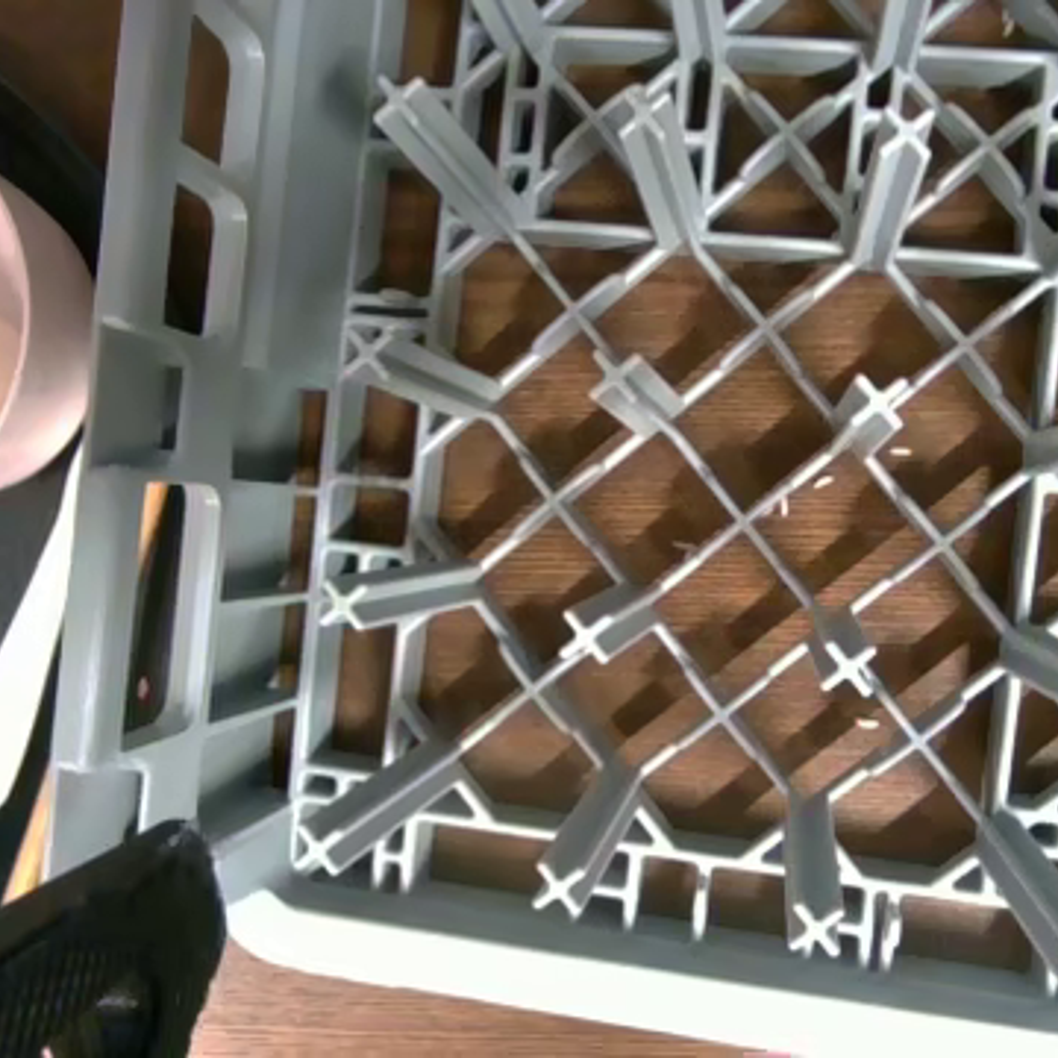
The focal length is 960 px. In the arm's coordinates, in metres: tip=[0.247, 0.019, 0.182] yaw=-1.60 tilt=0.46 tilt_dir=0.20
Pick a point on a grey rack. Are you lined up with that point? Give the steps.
Grey rack: at (703, 589)
Where the gripper would land: (740, 655)
Offset right in the image ≈ -0.012 m
Offset up in the image ≈ 0.020 m
Image right, in the arm's axes = (cos(yaw), sin(yaw)) = (cos(-1.60), sin(-1.60)) = (-0.029, -1.000)
Image up, in the arm's axes = (-sin(yaw), cos(yaw)) = (1.000, -0.029)
Move = offset right × image right + offset up × image up = -0.012 × (-0.029, -1.000) + 0.020 × (1.000, -0.029) = (0.020, 0.011) m
Target = tip + move = (0.247, 0.019) + (0.020, 0.011) = (0.267, 0.030) m
Length of the move = √(0.020² + 0.011²) = 0.023 m
Lined up (within 0.02 m)? 0.023 ≥ 0.02, so no
